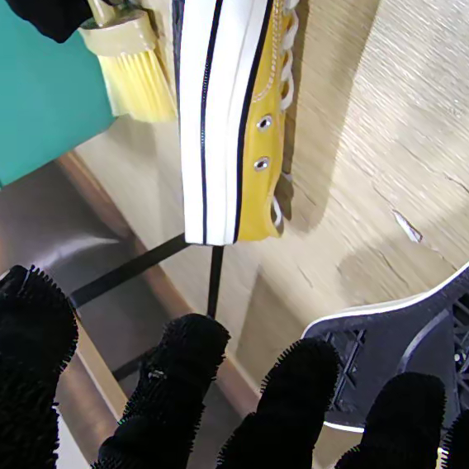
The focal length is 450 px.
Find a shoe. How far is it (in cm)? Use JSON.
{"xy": [236, 23], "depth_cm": 17.8}
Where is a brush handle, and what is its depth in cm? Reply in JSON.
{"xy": [104, 12], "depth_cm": 31.5}
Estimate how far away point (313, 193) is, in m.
0.270
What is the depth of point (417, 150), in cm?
19.4
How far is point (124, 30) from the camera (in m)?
0.319
